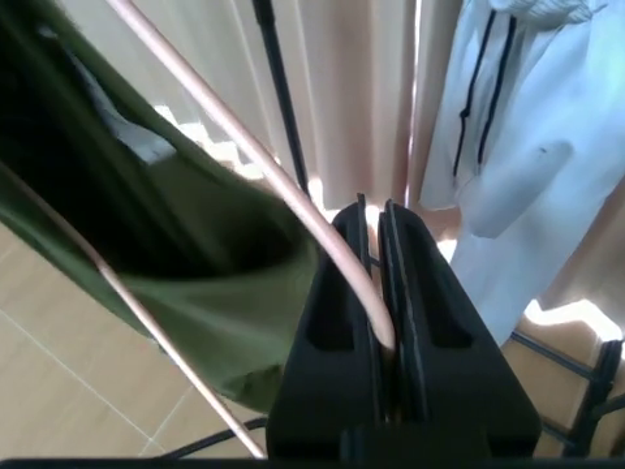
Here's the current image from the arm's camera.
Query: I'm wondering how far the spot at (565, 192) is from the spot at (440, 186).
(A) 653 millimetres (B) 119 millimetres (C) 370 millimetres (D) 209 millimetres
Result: A
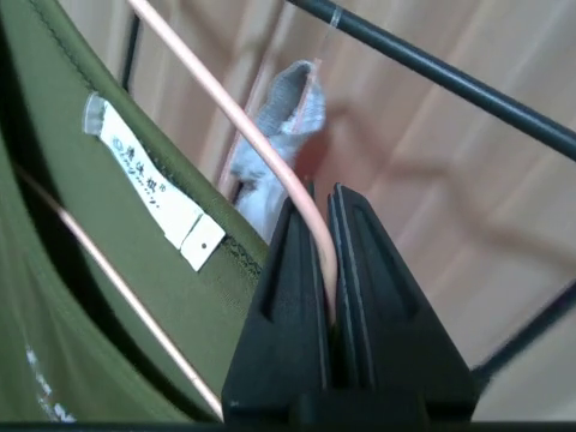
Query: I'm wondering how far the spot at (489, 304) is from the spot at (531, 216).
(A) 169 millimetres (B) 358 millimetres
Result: A
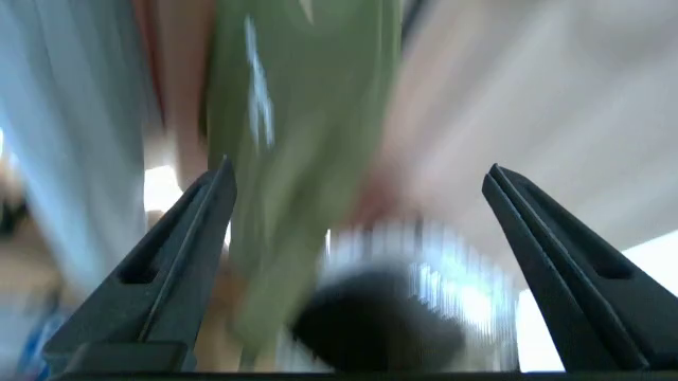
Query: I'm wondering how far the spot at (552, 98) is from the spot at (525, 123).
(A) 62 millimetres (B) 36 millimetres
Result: A
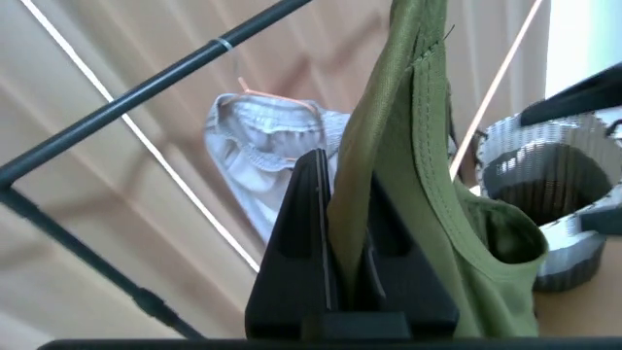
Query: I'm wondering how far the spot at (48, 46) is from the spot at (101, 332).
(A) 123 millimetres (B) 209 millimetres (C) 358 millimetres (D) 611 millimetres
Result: D
